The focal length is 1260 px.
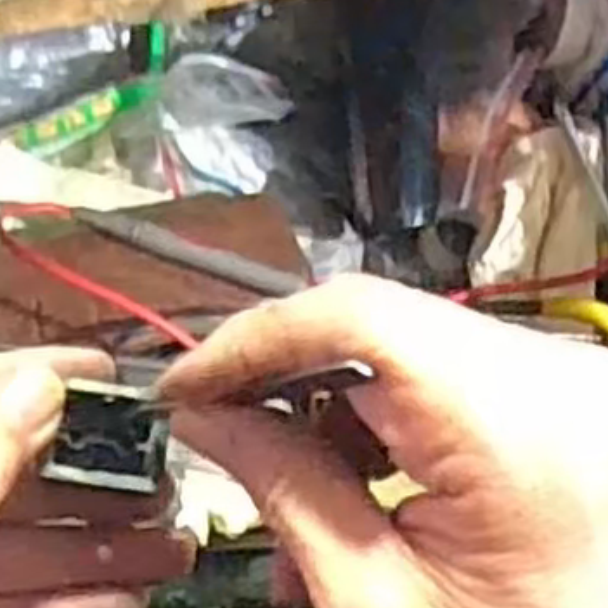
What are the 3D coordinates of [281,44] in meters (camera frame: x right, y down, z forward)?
(-0.009, -0.106, 0.508)

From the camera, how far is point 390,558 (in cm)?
25.7

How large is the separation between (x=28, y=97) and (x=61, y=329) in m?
0.104

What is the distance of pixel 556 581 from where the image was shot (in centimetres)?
24.0

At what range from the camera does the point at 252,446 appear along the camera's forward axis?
273 millimetres

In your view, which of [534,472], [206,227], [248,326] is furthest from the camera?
[206,227]

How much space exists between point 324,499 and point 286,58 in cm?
27.7

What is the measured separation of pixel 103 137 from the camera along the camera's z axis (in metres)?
0.478

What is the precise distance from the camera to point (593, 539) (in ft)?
0.794

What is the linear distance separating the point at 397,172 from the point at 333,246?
40 millimetres

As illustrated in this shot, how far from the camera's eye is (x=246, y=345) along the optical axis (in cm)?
26.1

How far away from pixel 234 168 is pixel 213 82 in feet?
0.116

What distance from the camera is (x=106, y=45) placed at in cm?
49.1

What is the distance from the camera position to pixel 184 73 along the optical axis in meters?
0.463

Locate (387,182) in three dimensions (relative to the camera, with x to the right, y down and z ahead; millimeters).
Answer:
(31, -46, 477)

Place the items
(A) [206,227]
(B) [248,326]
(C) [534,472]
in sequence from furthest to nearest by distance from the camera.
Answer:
(A) [206,227]
(B) [248,326]
(C) [534,472]

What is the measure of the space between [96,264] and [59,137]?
0.195 ft

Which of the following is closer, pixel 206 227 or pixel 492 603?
pixel 492 603

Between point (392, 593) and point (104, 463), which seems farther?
point (104, 463)

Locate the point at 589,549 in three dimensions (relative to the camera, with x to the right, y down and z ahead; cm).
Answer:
(5.2, 4.5, 24.1)

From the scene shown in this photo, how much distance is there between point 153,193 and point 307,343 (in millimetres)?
239

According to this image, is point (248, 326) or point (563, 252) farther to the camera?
point (563, 252)

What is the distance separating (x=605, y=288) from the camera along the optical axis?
47.1 cm
